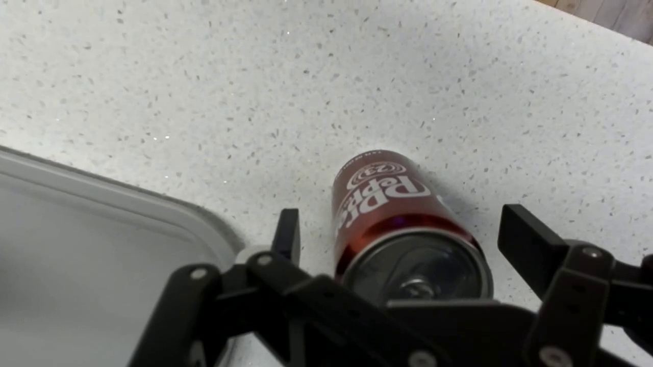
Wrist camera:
The segment joining the dark red can at (382, 199) and the grey tray at (102, 254) has a length of 19.2 centimeters.
Along the camera's viewing axis, point (124, 62) is 20.4 centimeters out.
The distance between the lens and the dark red can at (382, 199) is 14.8 centimeters.
The depth of the grey tray at (102, 254) is 23.7 centimeters.
Comparing point (362, 94) with point (186, 274), the nearer to the camera is point (186, 274).
Between point (108, 275) and point (555, 242), the one that comes first in depth is point (555, 242).
